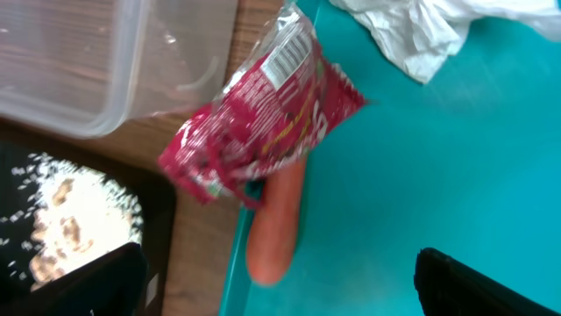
Of the two objects the small orange carrot located at 273,229 and the crumpled white paper napkin located at 421,35, the closer one to the fingertips is the small orange carrot.
The crumpled red shiny snack wrapper located at 262,123 sits, compared with the crumpled white paper napkin located at 421,35, to the left in the photo.
The vertical direction in the image that takes the gripper away from the crumpled red shiny snack wrapper located at 262,123 is down.
